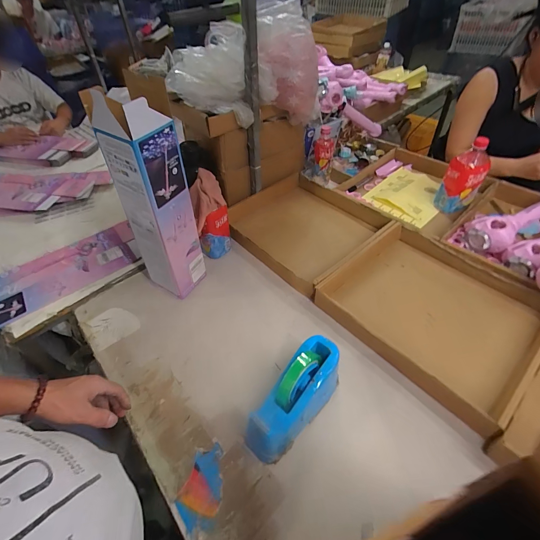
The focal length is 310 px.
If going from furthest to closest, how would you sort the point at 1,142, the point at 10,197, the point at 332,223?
the point at 1,142, the point at 10,197, the point at 332,223

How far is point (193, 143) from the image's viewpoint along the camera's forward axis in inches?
32.81

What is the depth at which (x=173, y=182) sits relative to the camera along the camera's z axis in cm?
55.8

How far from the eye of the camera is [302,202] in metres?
1.019

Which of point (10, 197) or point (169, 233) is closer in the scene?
point (169, 233)

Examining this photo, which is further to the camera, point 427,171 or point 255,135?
point 427,171

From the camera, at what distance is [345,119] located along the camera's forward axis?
1.163 meters

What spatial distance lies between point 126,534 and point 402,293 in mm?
661

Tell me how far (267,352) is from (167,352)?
0.706 ft

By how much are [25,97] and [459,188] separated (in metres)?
2.122

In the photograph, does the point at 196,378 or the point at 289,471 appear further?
the point at 196,378

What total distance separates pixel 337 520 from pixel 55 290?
0.775 meters

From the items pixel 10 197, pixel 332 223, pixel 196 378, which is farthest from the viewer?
pixel 10 197

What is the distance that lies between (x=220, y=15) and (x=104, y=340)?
769mm

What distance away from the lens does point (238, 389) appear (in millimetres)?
607

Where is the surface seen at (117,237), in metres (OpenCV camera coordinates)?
(-0.474, -0.103, 0.911)

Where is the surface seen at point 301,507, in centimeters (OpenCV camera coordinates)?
(4.4, 34.9, 49.4)

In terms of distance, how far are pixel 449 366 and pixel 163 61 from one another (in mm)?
1097

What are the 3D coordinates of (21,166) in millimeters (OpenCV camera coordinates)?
(-1158, -484, 1309)

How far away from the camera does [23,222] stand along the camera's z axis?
1.010m

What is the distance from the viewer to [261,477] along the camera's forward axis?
0.519m

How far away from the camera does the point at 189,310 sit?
0.748 m

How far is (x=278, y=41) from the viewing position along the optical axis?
72.1 centimetres
